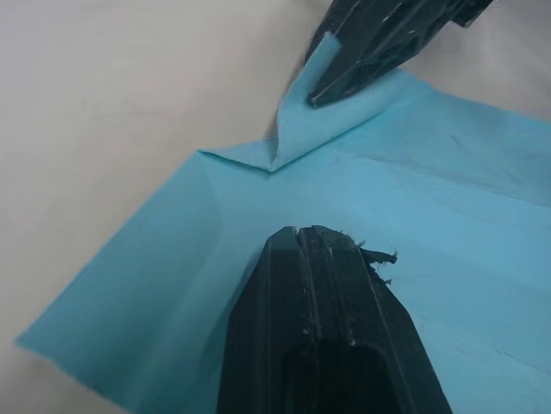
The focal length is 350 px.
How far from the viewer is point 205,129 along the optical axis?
11.3cm

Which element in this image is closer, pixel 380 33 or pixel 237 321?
pixel 237 321

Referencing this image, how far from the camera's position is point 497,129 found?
5.46 inches

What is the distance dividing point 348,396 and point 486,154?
118 mm

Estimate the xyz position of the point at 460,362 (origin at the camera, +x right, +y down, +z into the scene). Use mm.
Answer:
(46, 39, 85)

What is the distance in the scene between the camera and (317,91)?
0.11 meters

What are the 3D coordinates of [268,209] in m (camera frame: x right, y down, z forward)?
(-0.002, 0.001, 0.103)

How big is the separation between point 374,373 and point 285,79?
0.10m

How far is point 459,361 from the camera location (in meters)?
0.09

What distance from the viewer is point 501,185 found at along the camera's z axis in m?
0.12

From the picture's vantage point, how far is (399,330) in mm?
60

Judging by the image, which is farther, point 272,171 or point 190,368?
point 272,171

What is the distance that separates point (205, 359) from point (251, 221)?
1.52 inches

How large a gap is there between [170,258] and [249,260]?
0.068 feet

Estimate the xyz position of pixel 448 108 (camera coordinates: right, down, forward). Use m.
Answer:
(0.071, -0.041, 0.142)

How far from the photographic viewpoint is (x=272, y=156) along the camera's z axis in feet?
0.36

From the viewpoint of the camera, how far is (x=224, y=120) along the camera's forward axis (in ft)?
0.38

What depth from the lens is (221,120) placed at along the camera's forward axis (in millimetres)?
116

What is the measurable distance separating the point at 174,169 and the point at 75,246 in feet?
0.11

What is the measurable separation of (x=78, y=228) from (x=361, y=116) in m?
0.10

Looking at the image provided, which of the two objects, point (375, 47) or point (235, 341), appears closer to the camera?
point (235, 341)
